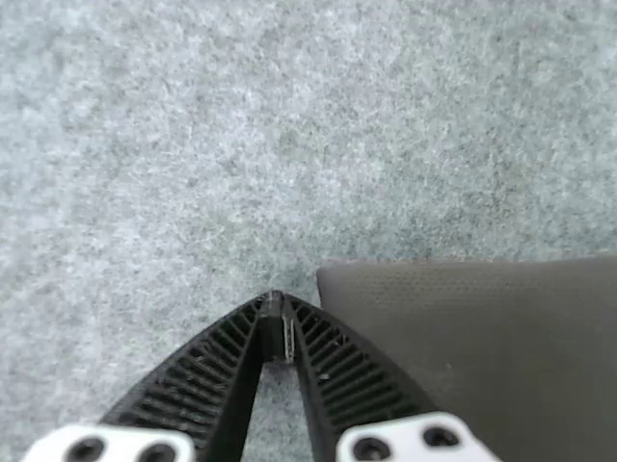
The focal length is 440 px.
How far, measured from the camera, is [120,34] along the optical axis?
117 millimetres

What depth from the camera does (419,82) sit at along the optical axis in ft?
0.40

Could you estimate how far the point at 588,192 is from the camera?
12.5 cm

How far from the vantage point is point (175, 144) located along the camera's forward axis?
0.12 meters

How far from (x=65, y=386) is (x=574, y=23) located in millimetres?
172

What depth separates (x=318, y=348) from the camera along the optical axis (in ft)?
0.33

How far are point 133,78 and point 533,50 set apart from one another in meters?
0.11

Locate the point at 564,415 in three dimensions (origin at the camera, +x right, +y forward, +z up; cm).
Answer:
(7.1, 11.7, -5.0)

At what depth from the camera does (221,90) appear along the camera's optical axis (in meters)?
0.12

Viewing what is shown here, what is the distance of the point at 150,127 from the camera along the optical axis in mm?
117

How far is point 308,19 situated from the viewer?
0.12m

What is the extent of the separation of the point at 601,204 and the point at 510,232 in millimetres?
28

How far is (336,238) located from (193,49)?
0.210ft

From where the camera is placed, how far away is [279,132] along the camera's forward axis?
0.12m

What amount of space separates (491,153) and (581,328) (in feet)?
0.17

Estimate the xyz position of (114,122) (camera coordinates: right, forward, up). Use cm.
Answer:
(-4.9, 11.7, 2.8)

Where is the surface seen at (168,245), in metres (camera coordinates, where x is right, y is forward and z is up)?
(-0.035, 0.118, -0.005)
